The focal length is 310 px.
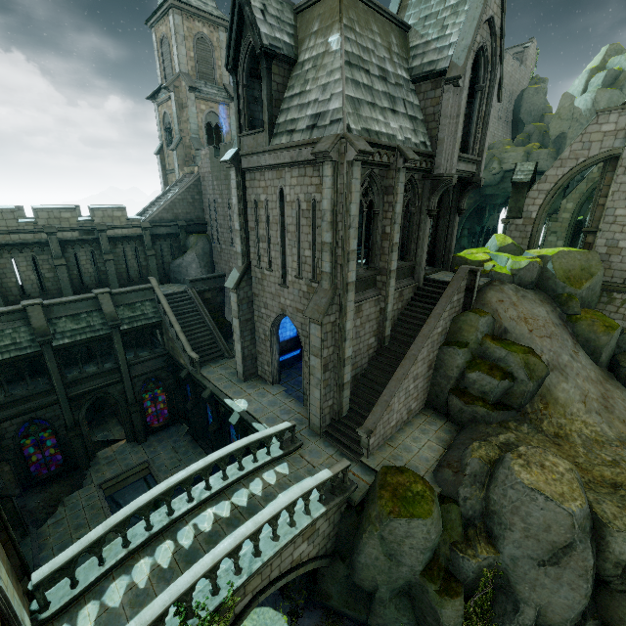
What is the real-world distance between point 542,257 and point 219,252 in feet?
75.4

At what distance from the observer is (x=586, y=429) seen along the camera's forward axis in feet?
45.0

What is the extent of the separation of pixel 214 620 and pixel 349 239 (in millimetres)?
12081

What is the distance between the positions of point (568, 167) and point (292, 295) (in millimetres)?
18181

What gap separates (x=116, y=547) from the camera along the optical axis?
376 inches

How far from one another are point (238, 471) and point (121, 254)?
19.4 m

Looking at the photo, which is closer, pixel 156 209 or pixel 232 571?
pixel 232 571

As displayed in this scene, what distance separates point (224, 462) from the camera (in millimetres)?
11562

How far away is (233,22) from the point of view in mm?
13398

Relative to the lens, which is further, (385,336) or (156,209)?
(156,209)

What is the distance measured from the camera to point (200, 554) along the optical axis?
9.52 metres

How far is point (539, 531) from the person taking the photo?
984 cm

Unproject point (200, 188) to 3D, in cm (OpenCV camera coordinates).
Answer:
(-955, -1054, 2645)

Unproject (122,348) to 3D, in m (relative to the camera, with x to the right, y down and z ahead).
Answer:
(-12.64, 2.37, 20.80)

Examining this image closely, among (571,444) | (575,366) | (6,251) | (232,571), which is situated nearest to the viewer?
(232,571)

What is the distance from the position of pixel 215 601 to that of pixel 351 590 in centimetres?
671

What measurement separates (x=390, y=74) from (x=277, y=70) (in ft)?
16.7

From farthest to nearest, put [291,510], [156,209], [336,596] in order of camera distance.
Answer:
[156,209] > [336,596] > [291,510]

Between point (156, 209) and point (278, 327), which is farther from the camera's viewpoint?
point (156, 209)

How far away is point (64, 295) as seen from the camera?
2133 cm

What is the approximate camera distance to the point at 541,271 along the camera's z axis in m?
18.1

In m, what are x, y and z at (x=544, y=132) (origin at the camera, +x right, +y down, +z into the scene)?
(29.24, -22.81, 39.56)

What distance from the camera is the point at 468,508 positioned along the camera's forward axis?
11.5 m
